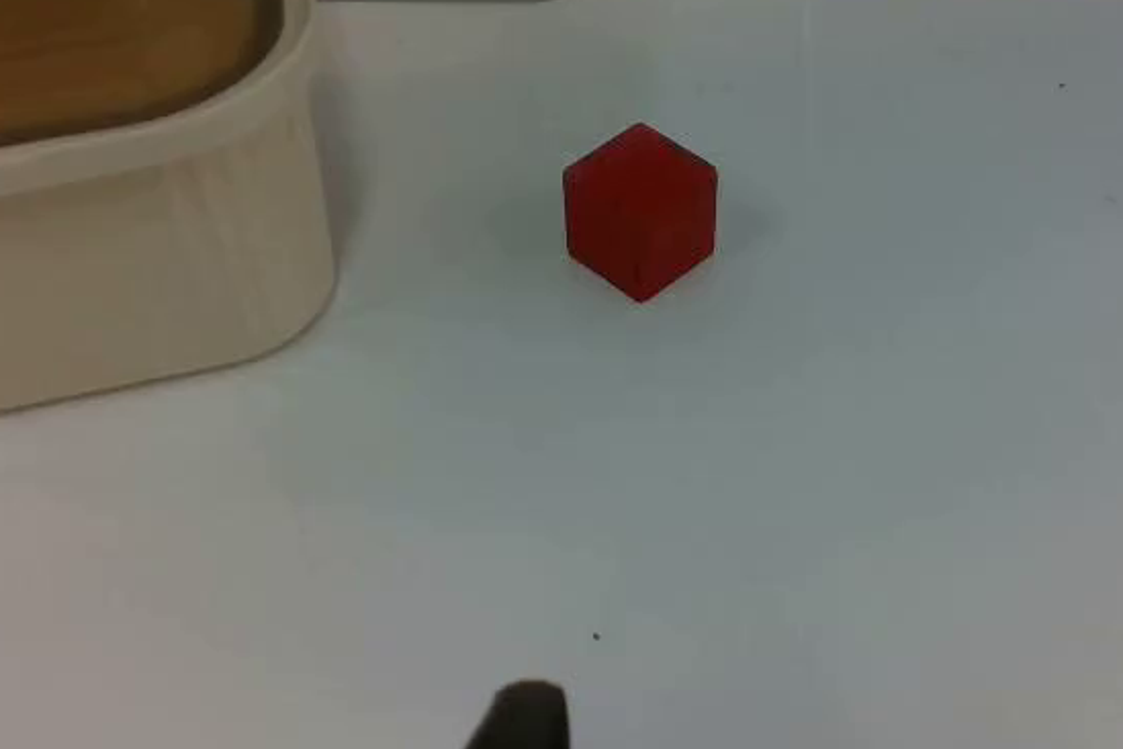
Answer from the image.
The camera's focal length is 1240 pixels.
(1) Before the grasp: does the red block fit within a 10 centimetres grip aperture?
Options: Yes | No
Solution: Yes
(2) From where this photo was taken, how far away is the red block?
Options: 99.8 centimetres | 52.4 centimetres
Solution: 52.4 centimetres
